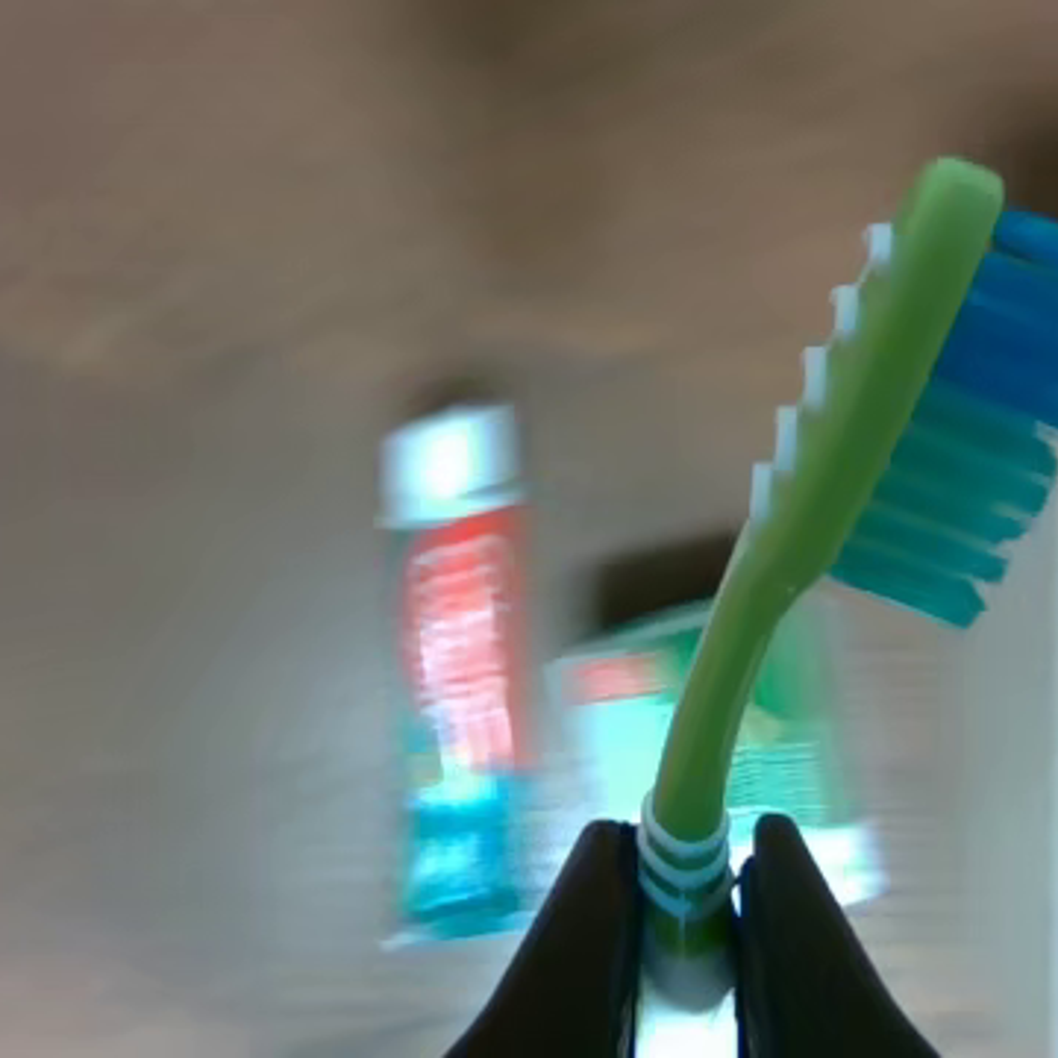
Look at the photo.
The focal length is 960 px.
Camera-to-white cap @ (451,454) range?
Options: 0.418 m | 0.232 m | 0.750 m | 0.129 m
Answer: 0.232 m
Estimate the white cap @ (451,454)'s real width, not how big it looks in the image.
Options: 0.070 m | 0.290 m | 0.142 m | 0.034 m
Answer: 0.034 m
